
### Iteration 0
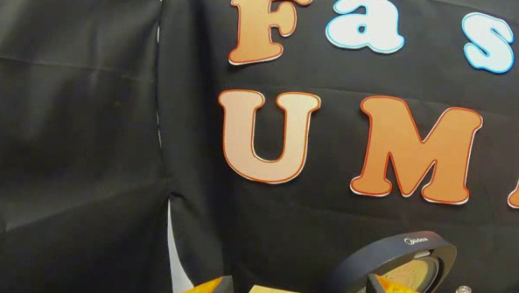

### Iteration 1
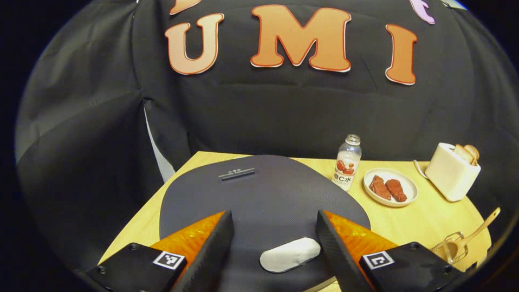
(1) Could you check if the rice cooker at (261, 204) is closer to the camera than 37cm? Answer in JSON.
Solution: {"estimate": true}
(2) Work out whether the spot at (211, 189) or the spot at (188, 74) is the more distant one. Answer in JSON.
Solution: {"estimate": "spot at (188, 74)"}
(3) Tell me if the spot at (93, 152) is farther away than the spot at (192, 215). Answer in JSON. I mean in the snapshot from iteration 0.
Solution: {"estimate": false}
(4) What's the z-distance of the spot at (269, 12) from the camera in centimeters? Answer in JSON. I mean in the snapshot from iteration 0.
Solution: {"estimate_cm": 82.2}
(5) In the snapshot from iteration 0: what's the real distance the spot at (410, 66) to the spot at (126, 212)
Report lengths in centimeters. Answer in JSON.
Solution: {"estimate_cm": 95.5}
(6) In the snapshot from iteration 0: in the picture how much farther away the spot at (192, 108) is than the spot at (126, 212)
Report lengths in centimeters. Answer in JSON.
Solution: {"estimate_cm": 18.5}
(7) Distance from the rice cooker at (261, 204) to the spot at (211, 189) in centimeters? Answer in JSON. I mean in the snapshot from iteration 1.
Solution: {"estimate_cm": 6.6}
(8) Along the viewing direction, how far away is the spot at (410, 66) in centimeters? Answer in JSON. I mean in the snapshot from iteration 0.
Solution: {"estimate_cm": 68.1}
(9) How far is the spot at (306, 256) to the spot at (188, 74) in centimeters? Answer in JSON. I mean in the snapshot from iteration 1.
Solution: {"estimate_cm": 76.2}
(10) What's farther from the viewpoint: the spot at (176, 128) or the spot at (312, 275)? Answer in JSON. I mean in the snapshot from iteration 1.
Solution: {"estimate": "spot at (176, 128)"}
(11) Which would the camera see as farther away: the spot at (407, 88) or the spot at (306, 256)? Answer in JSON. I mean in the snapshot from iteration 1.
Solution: {"estimate": "spot at (407, 88)"}
